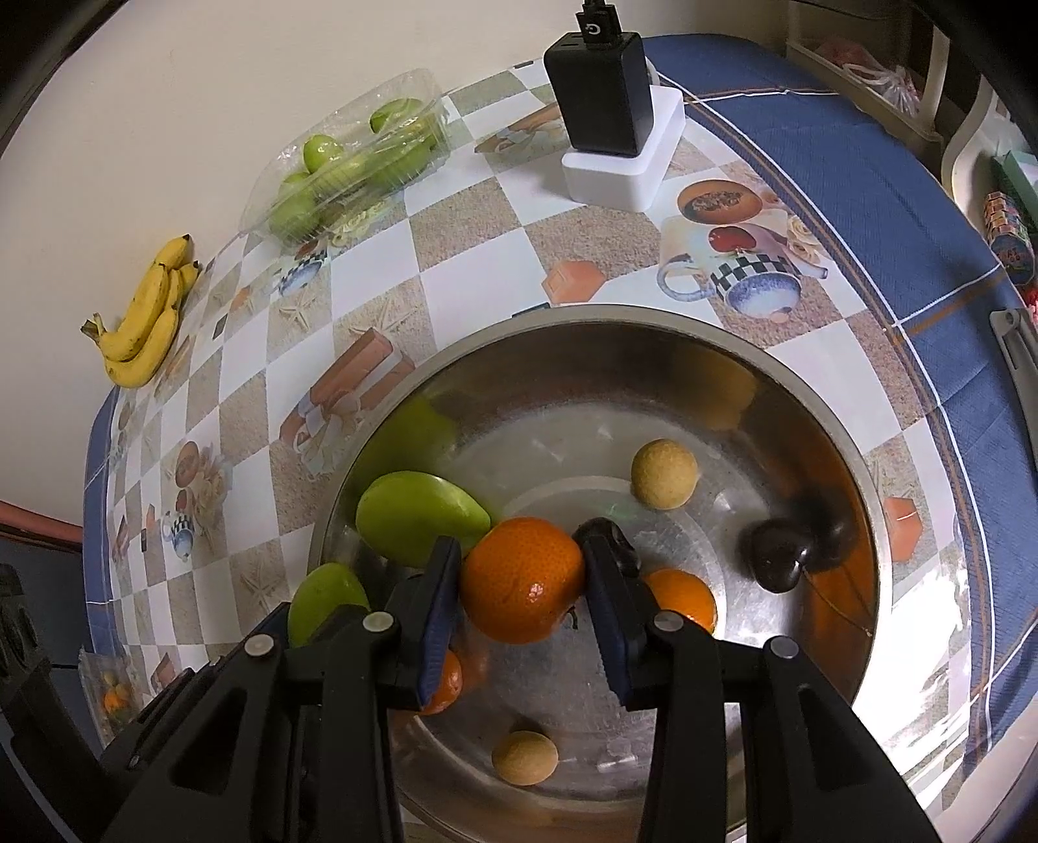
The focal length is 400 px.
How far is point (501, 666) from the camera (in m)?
0.155
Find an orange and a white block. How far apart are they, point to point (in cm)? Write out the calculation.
Orange: pixel (524, 572), depth ≈ 10.5 cm
White block: pixel (617, 183), depth ≈ 17.3 cm
Difference across the image ≈ 18.1 cm
Depth difference = 17.3 − 10.5 = 6.8 cm
Straight-line distance = √(difference across the image² + depth difference²) = √(18.1² + 6.8²) = 19.3 cm
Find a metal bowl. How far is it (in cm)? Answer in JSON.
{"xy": [535, 414], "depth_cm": 17.2}
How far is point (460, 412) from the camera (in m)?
0.171
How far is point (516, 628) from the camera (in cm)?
10.5
